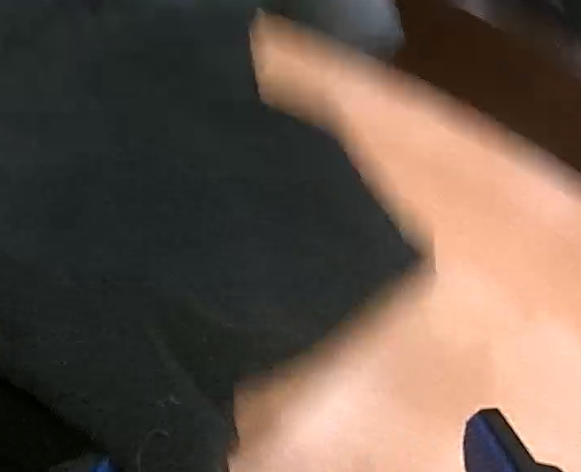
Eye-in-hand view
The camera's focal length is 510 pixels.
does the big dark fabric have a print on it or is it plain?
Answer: looks plain
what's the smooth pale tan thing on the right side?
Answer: a tabletop
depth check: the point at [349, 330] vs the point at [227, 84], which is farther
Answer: The point at [227, 84]
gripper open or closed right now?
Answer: open
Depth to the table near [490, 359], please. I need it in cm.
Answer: 25cm
